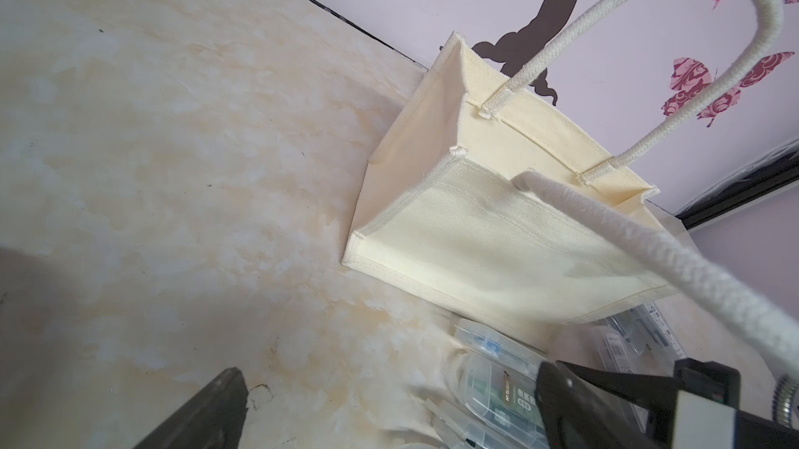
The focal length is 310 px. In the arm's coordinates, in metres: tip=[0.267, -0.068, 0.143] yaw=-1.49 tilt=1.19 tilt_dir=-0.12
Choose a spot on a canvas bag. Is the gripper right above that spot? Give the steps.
Canvas bag: at (456, 238)
Where the gripper would land: (293, 431)
Offset right in the image: about 0.077 m
Offset up in the image: about 0.104 m
Image right, in the arm's axes = (cos(yaw), sin(yaw)) = (cos(-1.49), sin(-1.49)) = (0.081, -0.997)
Image up, in the arm's axes = (-sin(yaw), cos(yaw)) = (0.997, 0.081)
Move = offset right * image right + offset up * image up = 0.077 * (0.081, -0.997) + 0.104 * (0.997, 0.081) = (0.110, -0.068) m
Target = tip + move = (0.267, -0.068) + (0.110, -0.068) = (0.377, -0.136) m
Distance to move = sqrt(0.110^2 + (-0.068)^2) = 0.129 m
Lined up (within 0.02 m)? 0.129 >= 0.02, so no
